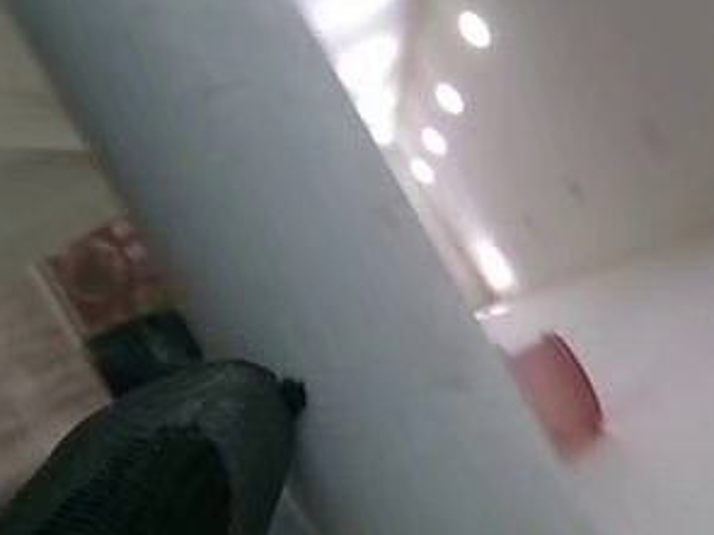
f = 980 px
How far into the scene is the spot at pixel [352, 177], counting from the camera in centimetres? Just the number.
11.0
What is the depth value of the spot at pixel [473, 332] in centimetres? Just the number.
11.3
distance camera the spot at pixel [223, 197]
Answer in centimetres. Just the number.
10.7
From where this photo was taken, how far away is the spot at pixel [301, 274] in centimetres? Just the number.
10.6
